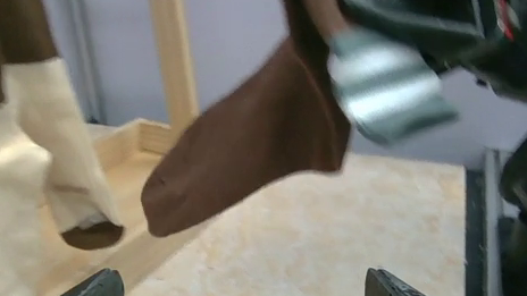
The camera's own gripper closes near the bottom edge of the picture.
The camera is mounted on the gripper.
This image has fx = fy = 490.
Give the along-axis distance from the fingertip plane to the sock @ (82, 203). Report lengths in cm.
20.2

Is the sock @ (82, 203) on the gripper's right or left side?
left

